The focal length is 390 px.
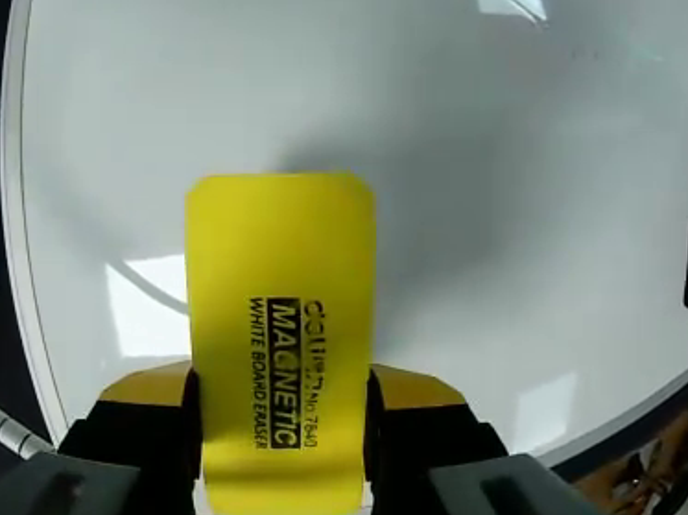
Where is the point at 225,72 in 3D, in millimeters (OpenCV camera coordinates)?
(-54, -86, 162)

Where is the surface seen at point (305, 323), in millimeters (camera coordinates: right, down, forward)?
(-9, 16, 93)

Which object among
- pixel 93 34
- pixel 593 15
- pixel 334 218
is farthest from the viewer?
pixel 593 15

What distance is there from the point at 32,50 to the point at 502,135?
26.5 centimetres

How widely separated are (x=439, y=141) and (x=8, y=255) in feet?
0.788

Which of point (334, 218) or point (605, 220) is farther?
point (605, 220)

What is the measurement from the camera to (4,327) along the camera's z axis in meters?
0.166

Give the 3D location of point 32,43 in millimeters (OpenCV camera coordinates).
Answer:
(-172, -116, 140)

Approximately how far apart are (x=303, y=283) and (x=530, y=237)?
15.3cm

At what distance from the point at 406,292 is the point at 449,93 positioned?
0.331ft

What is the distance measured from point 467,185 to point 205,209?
0.456 feet

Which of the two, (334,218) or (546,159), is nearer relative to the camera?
(334,218)

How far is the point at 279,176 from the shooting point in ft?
0.294

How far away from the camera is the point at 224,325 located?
90 mm

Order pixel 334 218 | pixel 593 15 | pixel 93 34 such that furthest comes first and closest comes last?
1. pixel 593 15
2. pixel 93 34
3. pixel 334 218

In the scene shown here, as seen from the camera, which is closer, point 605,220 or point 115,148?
point 115,148

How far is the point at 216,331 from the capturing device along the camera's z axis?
90 millimetres

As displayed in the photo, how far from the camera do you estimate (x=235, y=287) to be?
0.090 metres

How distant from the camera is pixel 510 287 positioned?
198 millimetres

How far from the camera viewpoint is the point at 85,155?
15.7 cm

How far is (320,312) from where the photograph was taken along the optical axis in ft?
0.306

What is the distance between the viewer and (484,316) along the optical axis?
0.648 feet

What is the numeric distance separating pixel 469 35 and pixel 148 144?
0.575 ft
